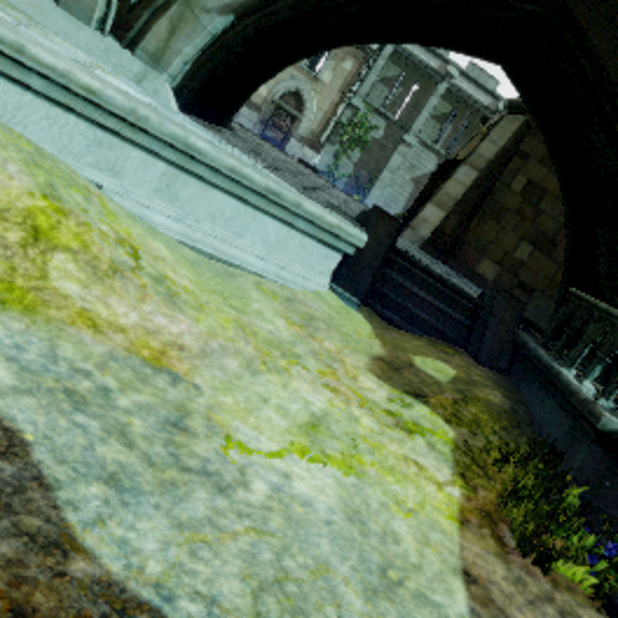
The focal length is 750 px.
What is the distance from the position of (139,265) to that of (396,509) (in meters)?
2.89

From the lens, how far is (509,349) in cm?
1064

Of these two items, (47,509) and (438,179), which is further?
(438,179)

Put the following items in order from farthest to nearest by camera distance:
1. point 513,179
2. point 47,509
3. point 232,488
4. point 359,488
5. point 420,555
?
point 513,179 → point 359,488 → point 420,555 → point 232,488 → point 47,509

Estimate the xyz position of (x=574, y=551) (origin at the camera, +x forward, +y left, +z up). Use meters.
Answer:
(5.73, -2.18, -1.99)

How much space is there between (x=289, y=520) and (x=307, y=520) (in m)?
0.16

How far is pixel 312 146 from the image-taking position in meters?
42.1

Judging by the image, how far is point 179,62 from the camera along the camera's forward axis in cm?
1042

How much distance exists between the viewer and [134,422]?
425 cm

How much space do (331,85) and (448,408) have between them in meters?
36.4

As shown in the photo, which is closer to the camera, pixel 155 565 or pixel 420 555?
pixel 155 565

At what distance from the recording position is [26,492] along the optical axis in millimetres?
3260

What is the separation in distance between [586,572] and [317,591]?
2.81 m

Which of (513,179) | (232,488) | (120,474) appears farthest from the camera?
(513,179)

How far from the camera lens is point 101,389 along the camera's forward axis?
4.38 m

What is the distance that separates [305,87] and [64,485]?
40.3m

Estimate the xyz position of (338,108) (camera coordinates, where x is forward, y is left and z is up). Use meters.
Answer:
(41.81, -1.82, 10.43)

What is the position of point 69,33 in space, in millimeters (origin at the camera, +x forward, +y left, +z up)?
(10208, 2888, 3316)

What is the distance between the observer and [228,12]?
33.7 feet

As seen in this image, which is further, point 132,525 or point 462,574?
point 462,574

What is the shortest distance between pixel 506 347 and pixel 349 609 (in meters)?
7.50

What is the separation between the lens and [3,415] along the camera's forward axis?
3658 millimetres

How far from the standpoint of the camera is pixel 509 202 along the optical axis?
18.0m
